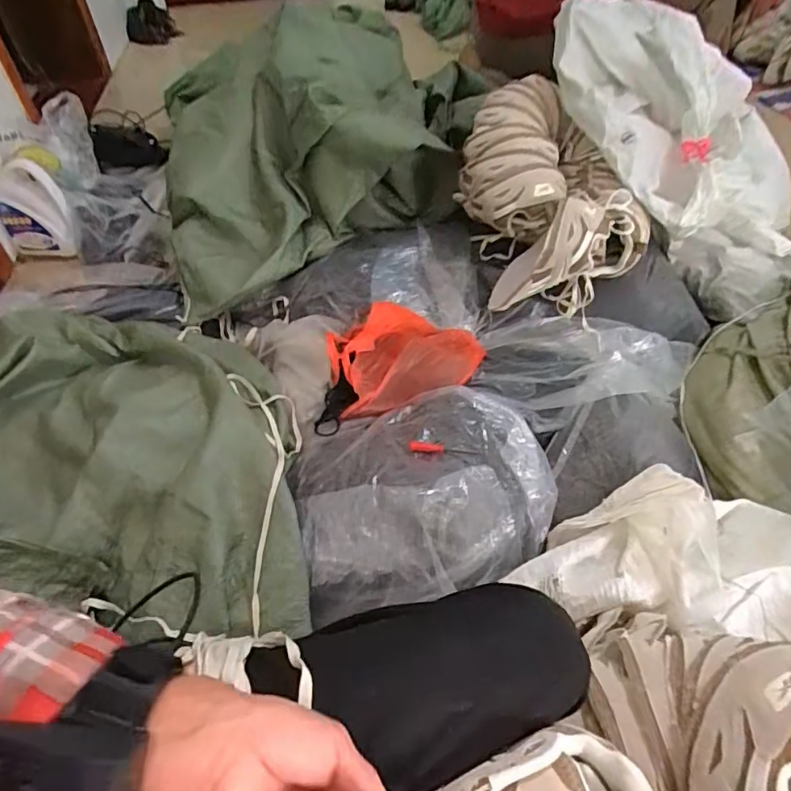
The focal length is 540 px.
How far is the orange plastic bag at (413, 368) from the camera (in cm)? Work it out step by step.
Edges: (323, 412), (485, 354)
Actual span ≈ 29.4 cm
Span in the image = √((485 − 323)² + (412 − 354)²) = 172 px
Distance from the camera = focal length × actual span ÷ span in the image = 540 × 29.4 ÷ 172 = 92.3 cm
